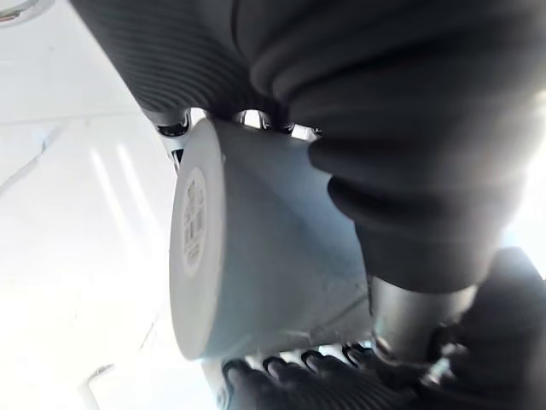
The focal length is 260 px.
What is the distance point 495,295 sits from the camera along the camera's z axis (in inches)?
2.63

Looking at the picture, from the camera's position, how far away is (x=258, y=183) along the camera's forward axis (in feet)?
0.25

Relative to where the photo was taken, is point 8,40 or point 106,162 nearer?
point 8,40

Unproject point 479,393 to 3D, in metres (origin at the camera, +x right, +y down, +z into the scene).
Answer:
(0.050, 0.045, 0.063)

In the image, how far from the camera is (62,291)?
527mm

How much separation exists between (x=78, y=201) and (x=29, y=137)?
134 millimetres

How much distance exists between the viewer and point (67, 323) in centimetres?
54.3

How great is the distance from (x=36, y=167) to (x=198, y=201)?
1.827 feet

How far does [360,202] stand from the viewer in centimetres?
6.0

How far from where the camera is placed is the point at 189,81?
7.8 cm

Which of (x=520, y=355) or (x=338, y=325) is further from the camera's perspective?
(x=338, y=325)

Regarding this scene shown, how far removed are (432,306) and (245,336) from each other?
0.05m

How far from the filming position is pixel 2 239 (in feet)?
1.45

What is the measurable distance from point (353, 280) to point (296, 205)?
0.104ft

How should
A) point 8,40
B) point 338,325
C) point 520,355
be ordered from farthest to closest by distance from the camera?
point 8,40 > point 338,325 > point 520,355

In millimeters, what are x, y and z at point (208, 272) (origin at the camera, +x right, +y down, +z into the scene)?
(-21, 18, 77)

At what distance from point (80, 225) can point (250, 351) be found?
601 mm

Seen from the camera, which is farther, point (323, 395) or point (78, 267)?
point (78, 267)

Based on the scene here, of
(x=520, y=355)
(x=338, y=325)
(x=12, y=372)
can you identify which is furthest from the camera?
(x=12, y=372)

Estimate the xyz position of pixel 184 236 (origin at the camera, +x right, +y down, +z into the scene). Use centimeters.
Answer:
(-3.8, 1.0, 10.3)

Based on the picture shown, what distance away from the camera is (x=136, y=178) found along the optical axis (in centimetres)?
59.4

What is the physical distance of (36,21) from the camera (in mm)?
422

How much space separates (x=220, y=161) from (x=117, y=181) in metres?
0.60
